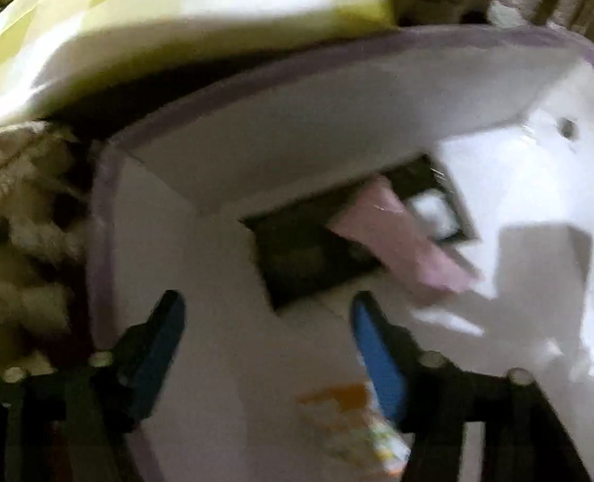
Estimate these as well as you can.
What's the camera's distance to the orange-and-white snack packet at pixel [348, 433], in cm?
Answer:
17.2 centimeters
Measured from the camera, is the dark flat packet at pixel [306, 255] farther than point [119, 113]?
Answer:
yes
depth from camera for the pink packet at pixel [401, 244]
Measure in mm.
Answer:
190 millimeters
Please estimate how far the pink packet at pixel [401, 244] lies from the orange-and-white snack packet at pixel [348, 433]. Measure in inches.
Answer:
4.8 inches
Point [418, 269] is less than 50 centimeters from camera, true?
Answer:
yes
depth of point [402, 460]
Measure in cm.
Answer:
16.7 centimeters
